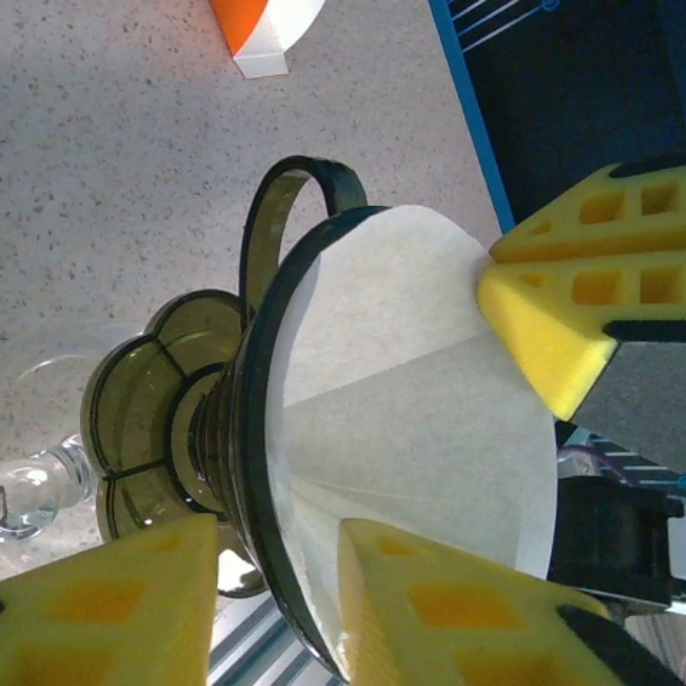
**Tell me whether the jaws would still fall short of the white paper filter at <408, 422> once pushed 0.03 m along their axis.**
Yes

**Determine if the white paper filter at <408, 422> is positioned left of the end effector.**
No

